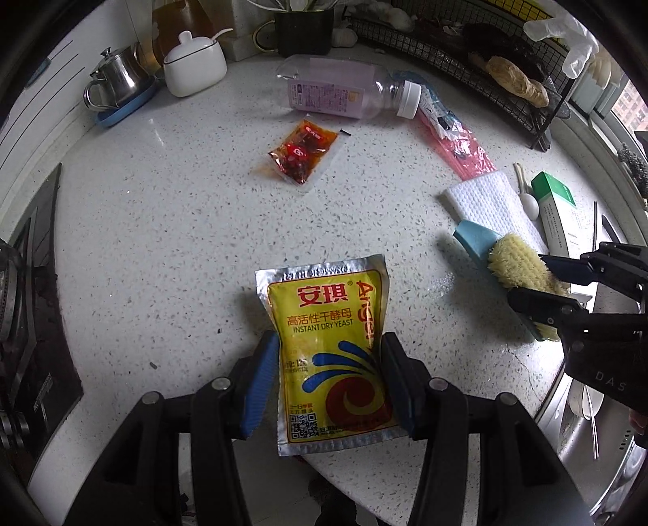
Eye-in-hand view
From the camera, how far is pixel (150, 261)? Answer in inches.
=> 5.9 inches
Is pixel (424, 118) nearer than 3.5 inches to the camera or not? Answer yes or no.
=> No
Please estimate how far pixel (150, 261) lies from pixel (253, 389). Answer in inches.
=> 5.5 inches
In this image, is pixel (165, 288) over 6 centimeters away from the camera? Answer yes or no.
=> Yes
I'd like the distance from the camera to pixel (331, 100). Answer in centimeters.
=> 18.1 centimeters
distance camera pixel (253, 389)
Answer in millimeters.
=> 75 millimeters
